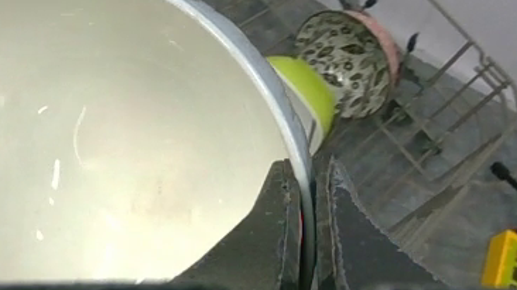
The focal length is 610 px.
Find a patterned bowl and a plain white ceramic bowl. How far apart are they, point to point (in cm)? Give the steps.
Patterned bowl: at (339, 45), depth ~ 66.0 cm
Plain white ceramic bowl: at (52, 129), depth ~ 17.8 cm
Gap across the image ~ 12.3 cm
Depth gap = 66.0 - 17.8 = 48.2 cm
Distance = sqrt(gap across the image**2 + depth gap**2) = sqrt(12.3**2 + 48.2**2) = 49.7 cm
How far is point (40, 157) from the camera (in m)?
0.180
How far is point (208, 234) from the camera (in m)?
0.181
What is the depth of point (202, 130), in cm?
17.6
